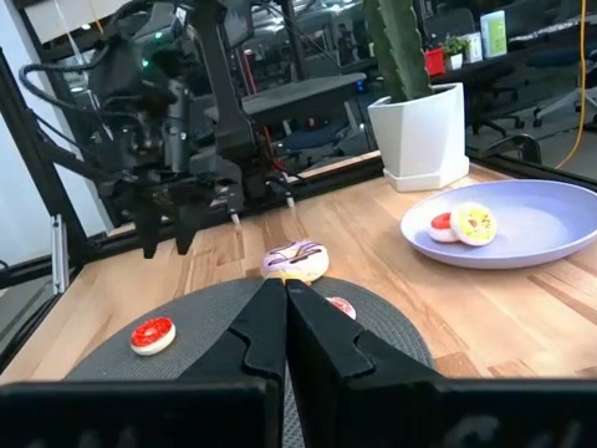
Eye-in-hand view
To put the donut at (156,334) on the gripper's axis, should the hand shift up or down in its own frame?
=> down
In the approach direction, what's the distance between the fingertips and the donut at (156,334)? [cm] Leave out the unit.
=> 26.7
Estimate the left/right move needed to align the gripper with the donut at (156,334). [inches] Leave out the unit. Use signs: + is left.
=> 4.4
